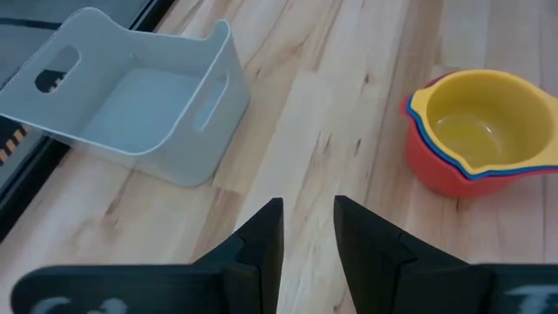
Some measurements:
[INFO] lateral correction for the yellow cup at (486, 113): Right.
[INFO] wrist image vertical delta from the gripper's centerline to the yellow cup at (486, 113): Up: 14 millimetres.
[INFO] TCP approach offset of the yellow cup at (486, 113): 122 millimetres.
